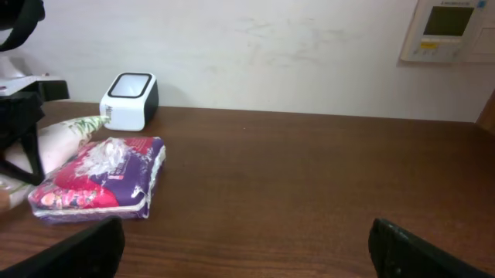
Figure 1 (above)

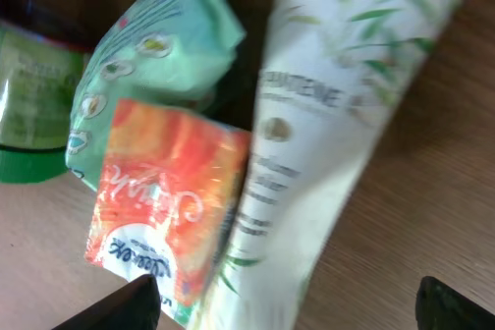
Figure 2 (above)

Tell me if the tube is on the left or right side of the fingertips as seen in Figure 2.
right
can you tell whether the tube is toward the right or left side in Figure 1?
left
